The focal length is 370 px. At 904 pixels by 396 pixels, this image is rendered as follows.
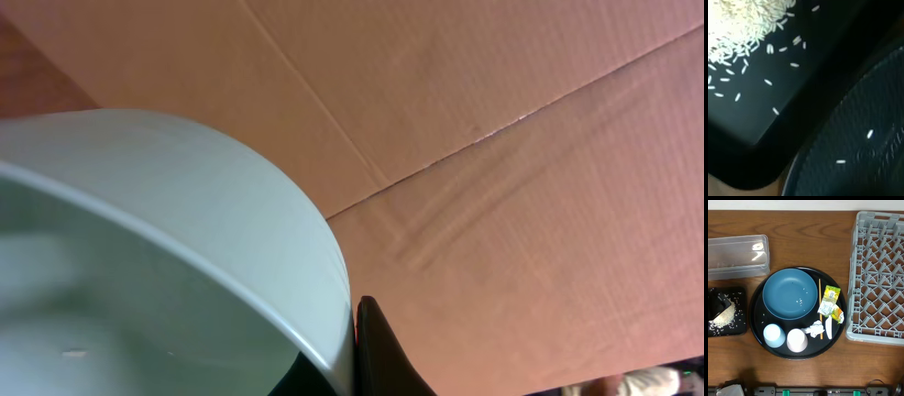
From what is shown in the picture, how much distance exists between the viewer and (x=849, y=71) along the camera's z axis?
0.829ft

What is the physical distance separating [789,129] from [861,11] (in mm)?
97

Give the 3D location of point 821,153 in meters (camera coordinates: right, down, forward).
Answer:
(0.010, 0.041, 0.286)

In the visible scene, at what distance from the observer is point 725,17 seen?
0.786 ft

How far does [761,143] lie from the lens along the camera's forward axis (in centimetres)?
26.9

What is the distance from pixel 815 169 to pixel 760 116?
2.37 inches

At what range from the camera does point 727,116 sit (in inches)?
10.18

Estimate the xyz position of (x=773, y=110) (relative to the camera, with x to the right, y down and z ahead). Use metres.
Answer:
(-0.024, 0.009, 0.268)

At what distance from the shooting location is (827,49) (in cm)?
26.7

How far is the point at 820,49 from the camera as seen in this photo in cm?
26.5

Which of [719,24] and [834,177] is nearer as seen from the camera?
[719,24]

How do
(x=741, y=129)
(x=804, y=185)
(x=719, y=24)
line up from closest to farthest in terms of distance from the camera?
1. (x=719, y=24)
2. (x=741, y=129)
3. (x=804, y=185)

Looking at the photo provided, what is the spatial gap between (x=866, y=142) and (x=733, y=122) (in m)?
0.104

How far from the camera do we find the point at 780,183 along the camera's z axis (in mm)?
285

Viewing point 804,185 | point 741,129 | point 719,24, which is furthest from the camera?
point 804,185

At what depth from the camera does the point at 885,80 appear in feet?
0.939

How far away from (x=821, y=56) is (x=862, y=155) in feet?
0.281

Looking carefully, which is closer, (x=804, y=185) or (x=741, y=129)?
(x=741, y=129)

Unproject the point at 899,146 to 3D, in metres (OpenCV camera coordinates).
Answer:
(0.070, 0.036, 0.305)

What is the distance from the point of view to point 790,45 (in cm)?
25.8

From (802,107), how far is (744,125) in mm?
43

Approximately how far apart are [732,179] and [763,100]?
0.060 m

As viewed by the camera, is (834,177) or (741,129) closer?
(741,129)
